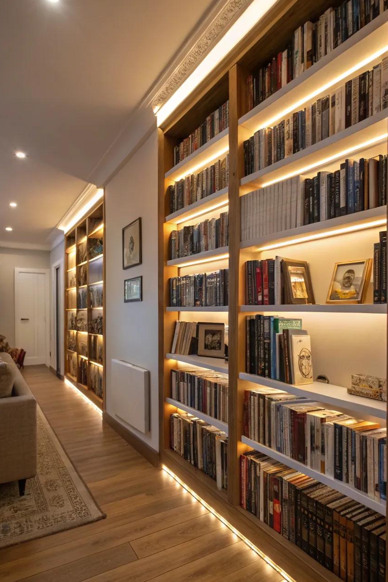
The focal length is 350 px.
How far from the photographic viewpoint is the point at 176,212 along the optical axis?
8.36 feet

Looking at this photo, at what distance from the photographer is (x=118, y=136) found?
125 inches

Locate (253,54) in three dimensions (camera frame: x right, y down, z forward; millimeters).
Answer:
(310, -1232, 1897)

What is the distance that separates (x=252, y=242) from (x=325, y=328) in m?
0.55

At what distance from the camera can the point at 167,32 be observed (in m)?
2.00

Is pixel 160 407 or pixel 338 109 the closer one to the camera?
pixel 338 109

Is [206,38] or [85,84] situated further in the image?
[85,84]

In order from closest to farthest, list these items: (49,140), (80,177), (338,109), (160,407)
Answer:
(338,109)
(160,407)
(49,140)
(80,177)

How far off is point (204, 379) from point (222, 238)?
893 mm

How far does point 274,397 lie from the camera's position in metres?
1.74

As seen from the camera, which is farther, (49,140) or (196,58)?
(49,140)

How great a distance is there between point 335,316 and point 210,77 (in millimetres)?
1586

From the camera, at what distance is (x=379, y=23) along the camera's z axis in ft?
4.20

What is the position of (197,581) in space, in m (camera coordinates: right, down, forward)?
(0.02, 1.30, 1.54)

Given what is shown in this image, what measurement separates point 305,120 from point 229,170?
0.48 meters

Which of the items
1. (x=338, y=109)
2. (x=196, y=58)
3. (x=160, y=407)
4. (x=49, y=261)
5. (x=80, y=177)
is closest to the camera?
(x=338, y=109)

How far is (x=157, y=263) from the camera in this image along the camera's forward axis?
2.73 meters

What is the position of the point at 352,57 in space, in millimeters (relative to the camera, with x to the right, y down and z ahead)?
(628, -924, 1450)

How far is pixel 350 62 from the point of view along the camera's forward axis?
1484mm

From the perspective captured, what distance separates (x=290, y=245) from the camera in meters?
1.88

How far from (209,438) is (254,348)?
2.45 ft

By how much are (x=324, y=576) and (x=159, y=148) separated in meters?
2.71

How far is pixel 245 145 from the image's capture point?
195 cm
